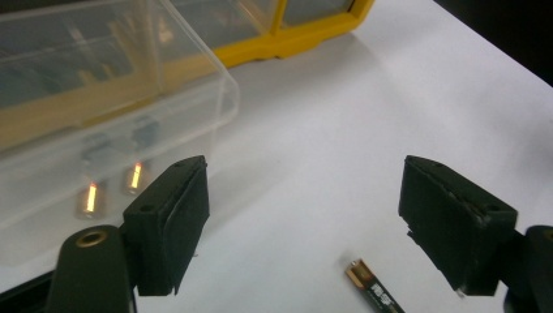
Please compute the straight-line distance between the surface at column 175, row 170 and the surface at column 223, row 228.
Approx. 114 mm.
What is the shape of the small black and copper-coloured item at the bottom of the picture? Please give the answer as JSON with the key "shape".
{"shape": "cylinder"}
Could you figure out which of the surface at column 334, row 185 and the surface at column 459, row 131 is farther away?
The surface at column 459, row 131.
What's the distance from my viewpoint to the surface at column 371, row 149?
Approx. 263 mm.
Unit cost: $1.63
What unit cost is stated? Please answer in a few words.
$1.63
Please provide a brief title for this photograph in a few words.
Gripper above a white work surface
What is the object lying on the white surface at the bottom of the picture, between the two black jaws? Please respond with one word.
Battery
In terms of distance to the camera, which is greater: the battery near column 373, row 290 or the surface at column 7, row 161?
The battery near column 373, row 290.
